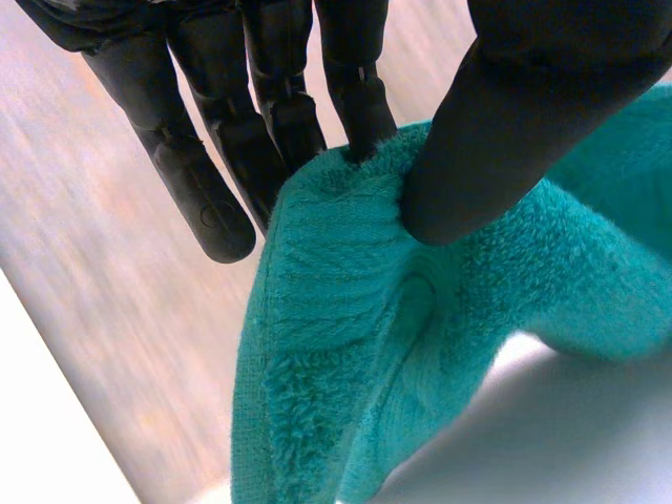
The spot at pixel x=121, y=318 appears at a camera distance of 56.7 centimeters.
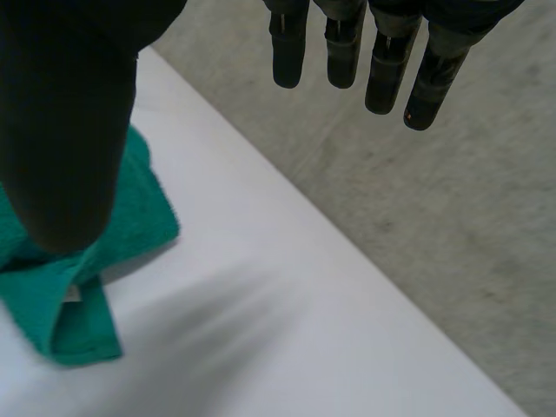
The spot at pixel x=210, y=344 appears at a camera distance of 33.0 centimeters.
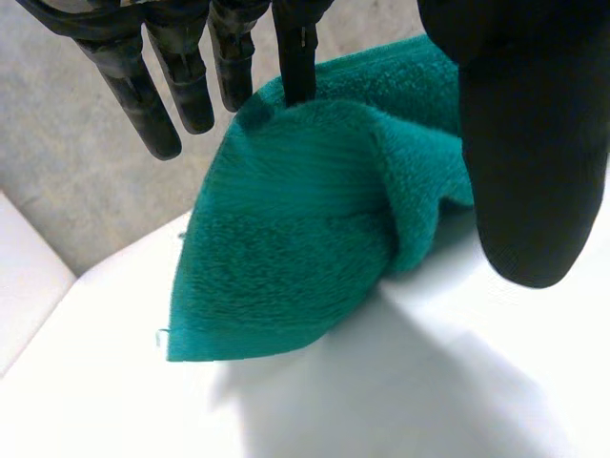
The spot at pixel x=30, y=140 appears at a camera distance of 56.3 centimeters.
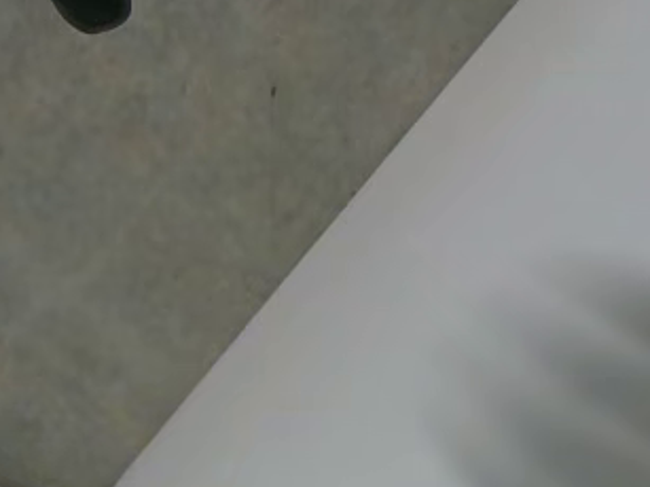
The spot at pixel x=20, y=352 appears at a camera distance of 64.8 centimeters.
